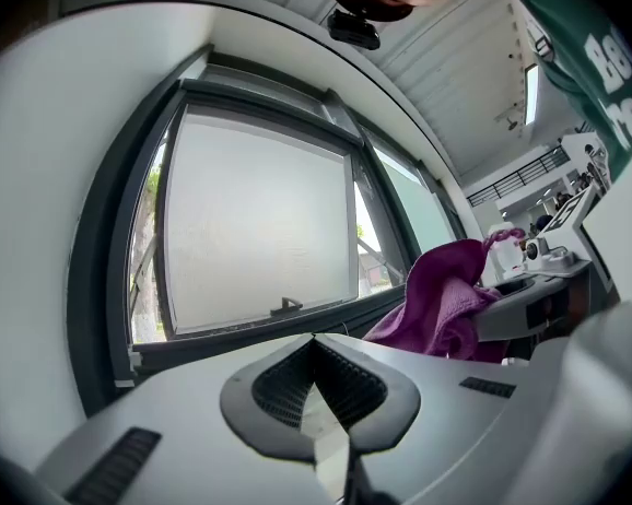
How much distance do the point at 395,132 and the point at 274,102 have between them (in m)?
1.573

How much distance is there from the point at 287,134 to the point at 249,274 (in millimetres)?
575

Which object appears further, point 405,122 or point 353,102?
point 405,122

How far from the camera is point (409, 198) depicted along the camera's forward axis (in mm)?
1158

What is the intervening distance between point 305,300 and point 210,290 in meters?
0.336

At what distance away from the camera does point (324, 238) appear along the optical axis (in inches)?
27.45

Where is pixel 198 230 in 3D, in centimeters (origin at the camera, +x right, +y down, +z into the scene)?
(-34.9, -6.8, 42.7)

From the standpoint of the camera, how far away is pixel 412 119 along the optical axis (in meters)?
1.381

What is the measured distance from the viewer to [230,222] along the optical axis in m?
0.485

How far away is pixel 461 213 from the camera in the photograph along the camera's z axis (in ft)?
7.278

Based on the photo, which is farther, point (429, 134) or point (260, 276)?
point (429, 134)

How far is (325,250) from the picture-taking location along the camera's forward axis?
693mm

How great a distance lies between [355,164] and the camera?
778 mm

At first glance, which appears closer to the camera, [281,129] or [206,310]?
[206,310]

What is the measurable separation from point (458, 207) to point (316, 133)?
2.921 m

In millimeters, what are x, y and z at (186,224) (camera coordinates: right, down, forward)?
(-379, -83, 407)

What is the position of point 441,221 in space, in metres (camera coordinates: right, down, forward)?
(1.426, -0.357, 1.623)

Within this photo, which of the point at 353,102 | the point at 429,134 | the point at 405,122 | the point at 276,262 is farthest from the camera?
the point at 429,134

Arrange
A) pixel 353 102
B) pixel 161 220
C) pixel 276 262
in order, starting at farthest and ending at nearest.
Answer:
pixel 353 102, pixel 276 262, pixel 161 220

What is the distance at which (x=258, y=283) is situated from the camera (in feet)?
1.713

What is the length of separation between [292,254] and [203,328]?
1.257 feet

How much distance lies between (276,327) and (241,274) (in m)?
0.280

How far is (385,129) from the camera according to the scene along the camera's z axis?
1.407m
